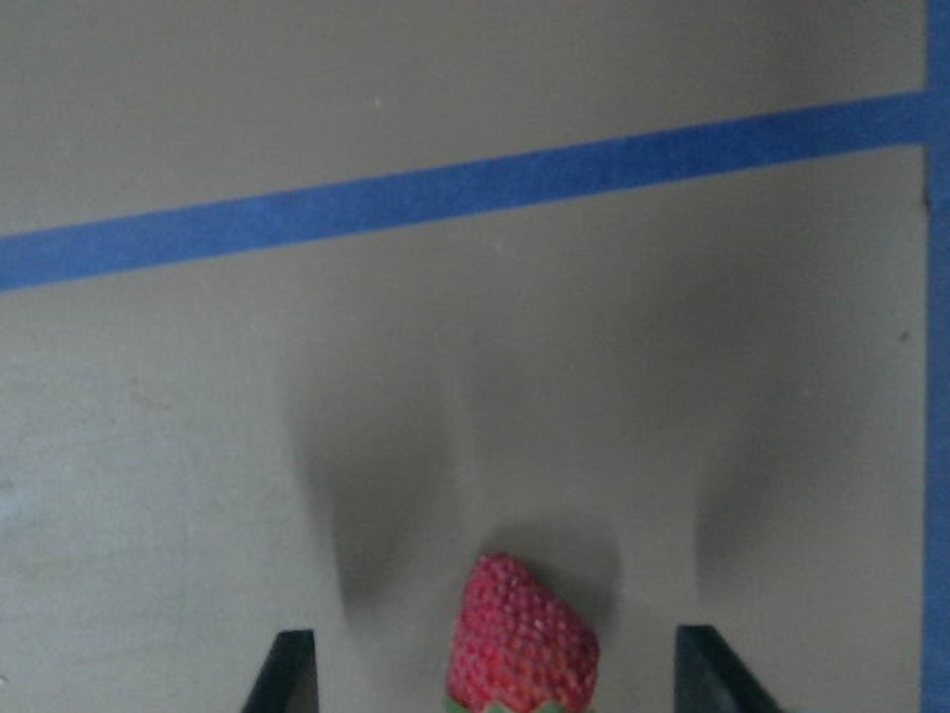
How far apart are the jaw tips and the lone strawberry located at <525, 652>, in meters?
My estimate: 0.016 m.
